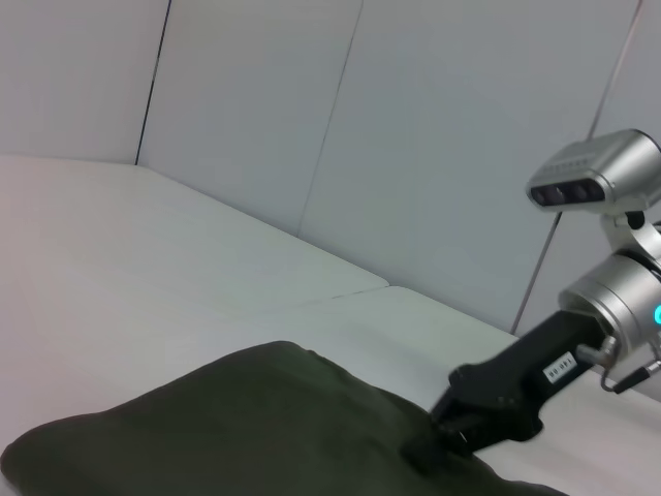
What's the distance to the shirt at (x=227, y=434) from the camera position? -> 43.4 centimeters.
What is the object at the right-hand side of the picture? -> It is a robotic arm fitted with a camera unit and a black gripper.
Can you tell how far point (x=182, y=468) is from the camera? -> 38.7 centimeters.
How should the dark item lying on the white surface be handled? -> It should be grasped gently by a fold or an edge and lifted slowly so that it does not snag or stretch.
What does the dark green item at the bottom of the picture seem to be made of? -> It seems to be made of soft woven or knitted fabric.
